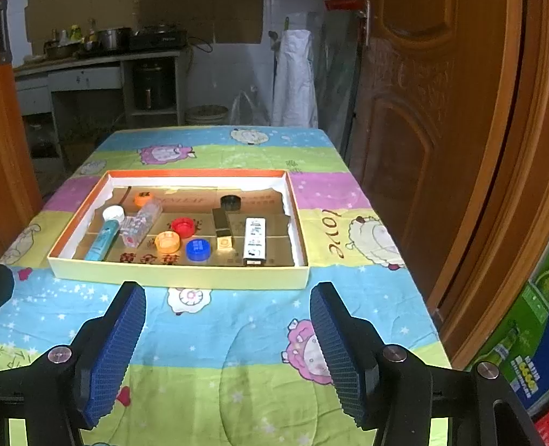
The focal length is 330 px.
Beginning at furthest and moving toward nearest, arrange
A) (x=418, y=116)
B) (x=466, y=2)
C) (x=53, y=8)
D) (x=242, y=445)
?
(x=53, y=8) > (x=418, y=116) > (x=466, y=2) > (x=242, y=445)

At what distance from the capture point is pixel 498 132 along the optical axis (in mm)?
519

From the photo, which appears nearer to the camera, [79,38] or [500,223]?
[500,223]

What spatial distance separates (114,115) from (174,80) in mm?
460

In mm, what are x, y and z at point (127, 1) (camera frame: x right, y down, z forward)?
(-974, -1532, 1769)

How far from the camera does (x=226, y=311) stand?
0.33 metres

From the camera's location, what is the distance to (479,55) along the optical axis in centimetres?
51.1

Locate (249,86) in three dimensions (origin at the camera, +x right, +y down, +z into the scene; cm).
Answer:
(-16.6, -97.5, 225.0)

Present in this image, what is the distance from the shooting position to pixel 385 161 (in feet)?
3.51

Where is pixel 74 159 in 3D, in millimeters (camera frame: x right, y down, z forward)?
(-1300, -408, 1867)

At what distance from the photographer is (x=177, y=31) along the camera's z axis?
1.57 metres

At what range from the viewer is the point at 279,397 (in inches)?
10.16

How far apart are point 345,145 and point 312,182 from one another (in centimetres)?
103.2

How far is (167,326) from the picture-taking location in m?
0.31

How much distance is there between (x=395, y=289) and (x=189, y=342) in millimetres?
240

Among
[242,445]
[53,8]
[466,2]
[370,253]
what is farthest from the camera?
[53,8]

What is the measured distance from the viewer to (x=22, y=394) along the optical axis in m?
0.06

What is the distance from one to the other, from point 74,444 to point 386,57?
3.856 feet

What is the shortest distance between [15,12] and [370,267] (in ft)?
9.52

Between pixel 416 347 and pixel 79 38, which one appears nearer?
pixel 416 347

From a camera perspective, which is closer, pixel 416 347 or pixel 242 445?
pixel 242 445

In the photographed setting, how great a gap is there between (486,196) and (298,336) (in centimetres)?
54.0

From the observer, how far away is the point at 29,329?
26.9 cm
